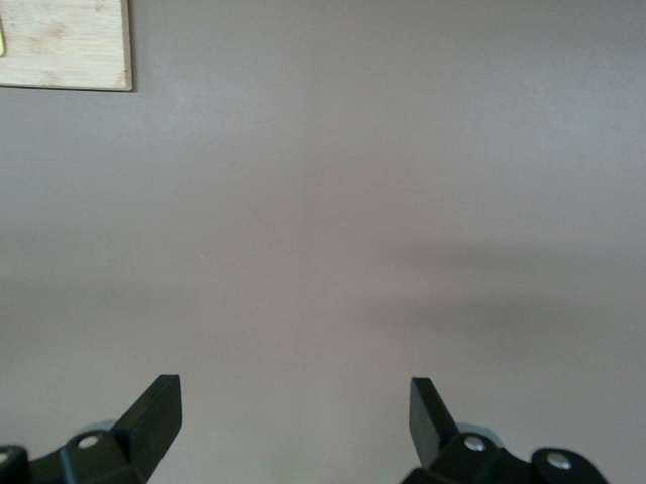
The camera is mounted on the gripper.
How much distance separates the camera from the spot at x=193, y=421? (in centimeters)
Its depth is about 61.1 cm.
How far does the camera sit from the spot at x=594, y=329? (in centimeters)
It's roughly 55.6 cm from the lens.
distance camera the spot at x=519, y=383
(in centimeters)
That's 57.9 cm.
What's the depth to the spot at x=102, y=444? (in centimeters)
Maybe 11.1 cm.
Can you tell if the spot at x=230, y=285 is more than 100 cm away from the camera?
No.
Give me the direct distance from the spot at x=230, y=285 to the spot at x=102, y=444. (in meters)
It comes to 0.454 m.
